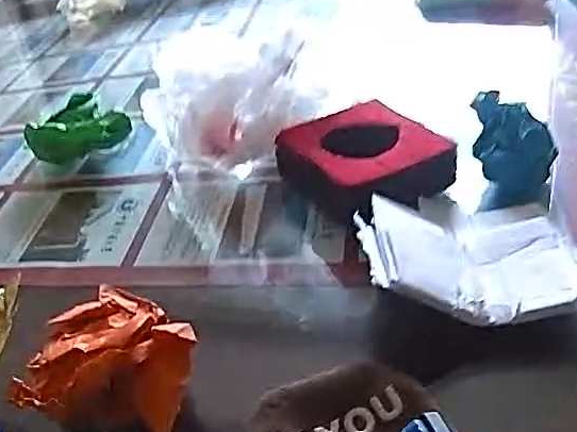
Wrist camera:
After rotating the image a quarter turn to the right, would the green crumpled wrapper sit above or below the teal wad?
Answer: above
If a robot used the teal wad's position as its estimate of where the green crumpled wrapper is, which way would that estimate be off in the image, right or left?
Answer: right
